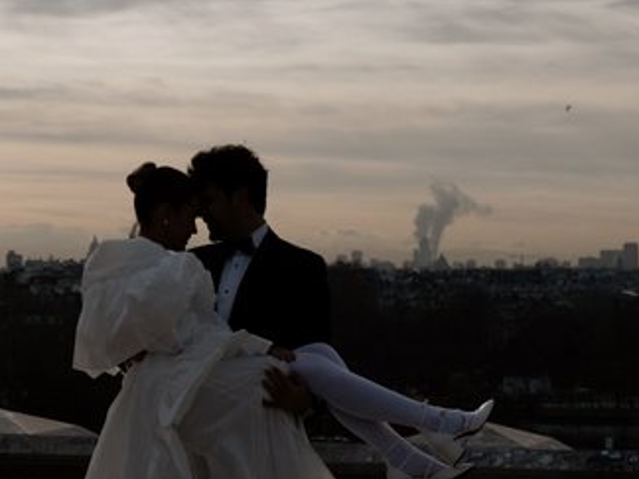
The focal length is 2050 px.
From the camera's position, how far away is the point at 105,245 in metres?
6.44

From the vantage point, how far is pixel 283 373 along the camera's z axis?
20.8 feet

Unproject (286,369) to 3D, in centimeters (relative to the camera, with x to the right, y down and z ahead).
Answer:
(-10, 40, 636)

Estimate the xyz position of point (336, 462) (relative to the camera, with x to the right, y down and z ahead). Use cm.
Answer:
(11, 147, 1349)

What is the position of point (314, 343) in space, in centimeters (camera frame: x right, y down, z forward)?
(-2, 34, 659)

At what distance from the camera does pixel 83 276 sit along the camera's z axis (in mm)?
6586

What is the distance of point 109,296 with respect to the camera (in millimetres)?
6356

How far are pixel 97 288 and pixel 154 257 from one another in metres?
0.21

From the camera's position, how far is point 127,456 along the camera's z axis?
6.43m

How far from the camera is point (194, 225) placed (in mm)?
6519

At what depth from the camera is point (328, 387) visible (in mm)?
6366

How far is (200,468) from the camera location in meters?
6.38

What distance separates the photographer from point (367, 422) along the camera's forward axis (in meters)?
6.54
